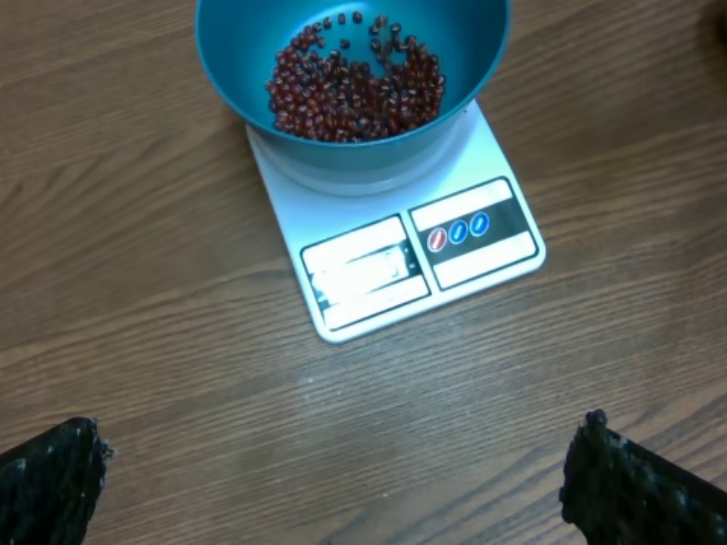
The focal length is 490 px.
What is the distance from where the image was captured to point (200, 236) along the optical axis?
333 mm

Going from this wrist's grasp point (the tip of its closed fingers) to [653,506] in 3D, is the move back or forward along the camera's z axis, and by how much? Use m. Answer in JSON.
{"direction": "back", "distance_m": 0.022}

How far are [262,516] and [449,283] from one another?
6.97 inches

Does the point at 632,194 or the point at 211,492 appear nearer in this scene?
the point at 211,492

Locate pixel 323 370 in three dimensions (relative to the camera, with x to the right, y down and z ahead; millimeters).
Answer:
(-25, 61, 306)

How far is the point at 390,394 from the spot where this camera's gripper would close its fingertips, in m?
0.212

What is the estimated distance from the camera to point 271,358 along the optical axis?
30.9 centimetres

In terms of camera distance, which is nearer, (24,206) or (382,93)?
(382,93)

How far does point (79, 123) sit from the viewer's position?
1.183 ft

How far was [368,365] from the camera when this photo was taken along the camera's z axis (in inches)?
12.08

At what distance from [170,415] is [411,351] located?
0.155 metres

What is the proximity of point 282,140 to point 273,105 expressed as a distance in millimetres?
78

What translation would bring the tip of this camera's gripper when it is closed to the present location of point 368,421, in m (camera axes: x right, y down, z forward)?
(0.008, 0.056, 0.203)

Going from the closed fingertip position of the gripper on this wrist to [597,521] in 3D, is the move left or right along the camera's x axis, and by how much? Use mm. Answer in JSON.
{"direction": "right", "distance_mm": 46}

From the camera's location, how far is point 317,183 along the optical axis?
30.3 cm

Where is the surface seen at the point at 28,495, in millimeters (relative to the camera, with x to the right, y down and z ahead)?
(-51, 34, 71)

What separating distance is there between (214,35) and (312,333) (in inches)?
7.19

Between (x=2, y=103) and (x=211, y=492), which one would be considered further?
(x=2, y=103)

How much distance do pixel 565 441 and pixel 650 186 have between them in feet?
0.589

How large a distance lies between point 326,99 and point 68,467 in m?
0.272

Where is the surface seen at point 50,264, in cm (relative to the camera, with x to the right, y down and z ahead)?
(-21.6, -0.6, 32.8)

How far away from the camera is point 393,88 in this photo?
0.314m

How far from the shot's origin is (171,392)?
30.3 cm

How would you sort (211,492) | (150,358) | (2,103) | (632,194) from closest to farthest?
1. (211,492)
2. (150,358)
3. (632,194)
4. (2,103)

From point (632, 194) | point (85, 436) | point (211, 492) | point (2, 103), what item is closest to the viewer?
point (85, 436)

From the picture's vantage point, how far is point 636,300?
31.7 cm

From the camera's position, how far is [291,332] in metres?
0.313
